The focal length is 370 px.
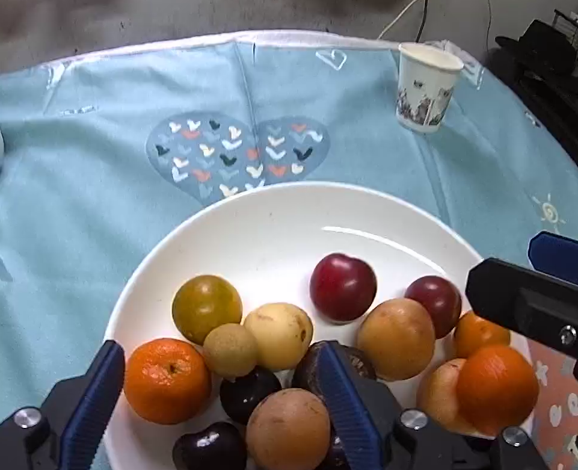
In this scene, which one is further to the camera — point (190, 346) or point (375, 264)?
point (375, 264)

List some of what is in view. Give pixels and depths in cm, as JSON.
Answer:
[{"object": "tan fruit", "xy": [286, 431], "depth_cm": 13.6}, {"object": "white plate", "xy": [280, 206], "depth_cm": 24.8}, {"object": "paper cup", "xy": [427, 88], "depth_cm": 33.5}, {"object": "blurred tangerine", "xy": [497, 389], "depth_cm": 14.2}]

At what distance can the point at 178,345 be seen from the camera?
0.549ft

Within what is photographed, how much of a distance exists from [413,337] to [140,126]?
0.293 meters

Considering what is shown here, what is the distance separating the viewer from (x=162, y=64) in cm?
39.7

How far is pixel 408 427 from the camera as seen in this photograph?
7.0 centimetres

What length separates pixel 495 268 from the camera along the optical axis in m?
0.101

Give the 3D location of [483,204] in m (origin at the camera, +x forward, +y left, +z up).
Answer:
(0.314, -0.185, 0.029)

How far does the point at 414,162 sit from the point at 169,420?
0.299 m

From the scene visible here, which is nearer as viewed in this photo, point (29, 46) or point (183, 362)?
point (183, 362)

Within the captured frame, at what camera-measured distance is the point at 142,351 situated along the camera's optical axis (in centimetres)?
16.1

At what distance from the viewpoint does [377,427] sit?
73mm

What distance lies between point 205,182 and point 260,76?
17.8cm

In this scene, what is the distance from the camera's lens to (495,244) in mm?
288

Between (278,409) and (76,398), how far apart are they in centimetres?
8.9

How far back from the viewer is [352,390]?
87 mm

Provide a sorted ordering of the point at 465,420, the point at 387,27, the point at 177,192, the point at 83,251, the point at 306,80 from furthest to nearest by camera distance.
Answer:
the point at 387,27, the point at 306,80, the point at 177,192, the point at 83,251, the point at 465,420

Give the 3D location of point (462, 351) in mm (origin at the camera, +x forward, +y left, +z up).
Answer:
(195, -106, -66)
